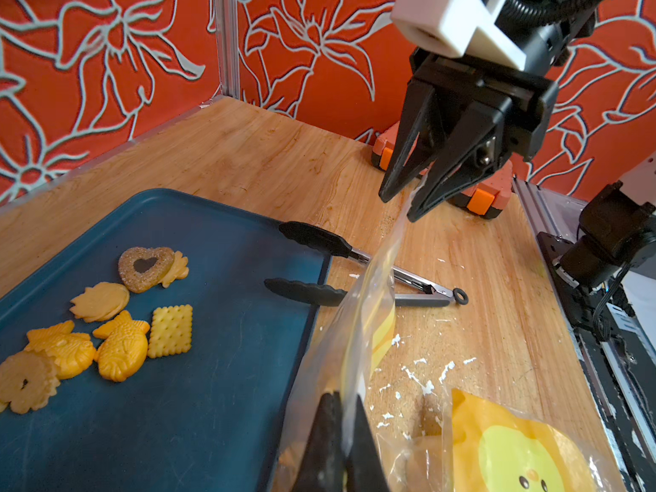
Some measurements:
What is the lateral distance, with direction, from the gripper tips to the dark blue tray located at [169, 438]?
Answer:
left by 13 cm
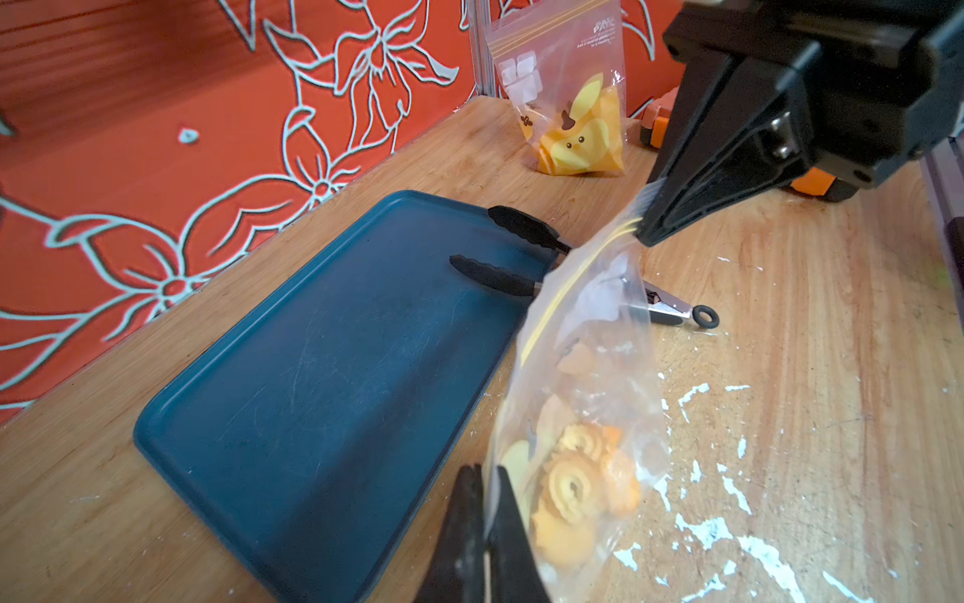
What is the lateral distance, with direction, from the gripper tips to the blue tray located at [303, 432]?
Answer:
left by 15 cm
